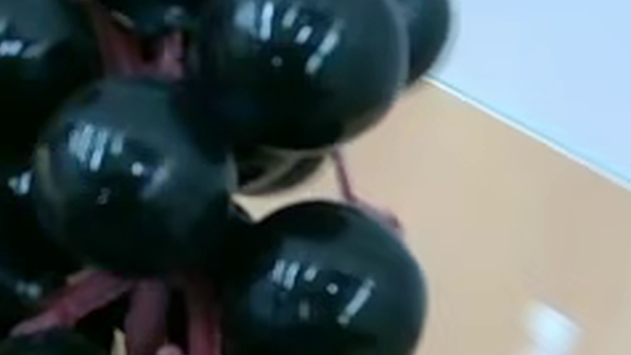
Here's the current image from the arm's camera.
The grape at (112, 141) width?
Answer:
about 2.0 cm
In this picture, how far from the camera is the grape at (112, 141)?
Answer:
about 9.9 cm
